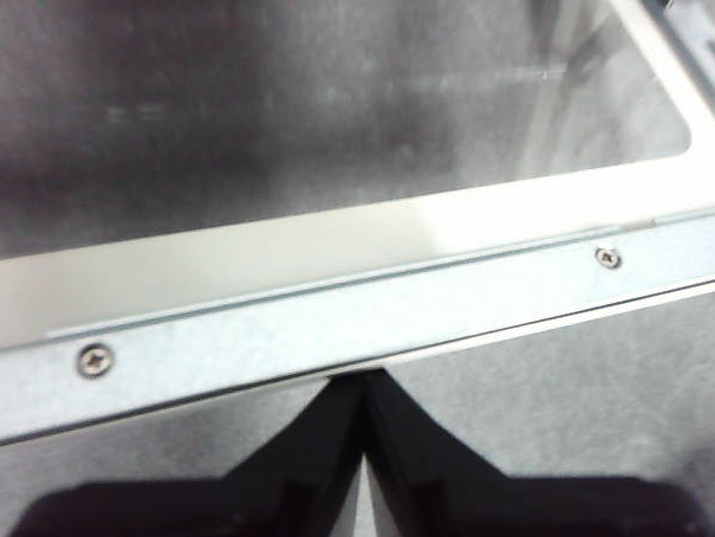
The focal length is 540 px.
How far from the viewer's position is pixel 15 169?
207mm

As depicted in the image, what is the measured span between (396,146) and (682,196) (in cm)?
12.5

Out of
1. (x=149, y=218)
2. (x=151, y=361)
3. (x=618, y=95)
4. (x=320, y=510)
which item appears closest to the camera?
(x=320, y=510)

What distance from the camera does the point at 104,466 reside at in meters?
0.211

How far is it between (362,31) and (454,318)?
6.65 inches

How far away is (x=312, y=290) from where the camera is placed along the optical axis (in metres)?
0.121

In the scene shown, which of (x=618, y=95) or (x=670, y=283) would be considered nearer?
(x=670, y=283)

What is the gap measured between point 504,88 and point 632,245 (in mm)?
149

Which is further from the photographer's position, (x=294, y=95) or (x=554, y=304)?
(x=294, y=95)

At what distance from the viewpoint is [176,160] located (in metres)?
0.220

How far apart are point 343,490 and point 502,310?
0.052 meters

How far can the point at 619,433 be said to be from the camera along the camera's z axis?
0.266 m

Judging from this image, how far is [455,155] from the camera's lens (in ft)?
0.815

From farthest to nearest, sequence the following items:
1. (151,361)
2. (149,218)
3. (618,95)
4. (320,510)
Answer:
(618,95), (149,218), (151,361), (320,510)

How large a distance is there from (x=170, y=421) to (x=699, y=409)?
259 mm

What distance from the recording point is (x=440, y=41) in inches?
9.76

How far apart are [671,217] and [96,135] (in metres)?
0.202

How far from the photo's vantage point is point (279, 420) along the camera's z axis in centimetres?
22.7

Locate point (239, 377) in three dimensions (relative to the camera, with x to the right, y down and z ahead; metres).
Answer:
(-0.024, 0.022, 0.109)

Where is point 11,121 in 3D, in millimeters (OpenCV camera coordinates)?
(-132, -56, 206)

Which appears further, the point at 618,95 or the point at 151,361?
the point at 618,95

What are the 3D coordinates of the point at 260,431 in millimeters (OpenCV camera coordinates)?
(-40, 68, 225)

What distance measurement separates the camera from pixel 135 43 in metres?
0.217
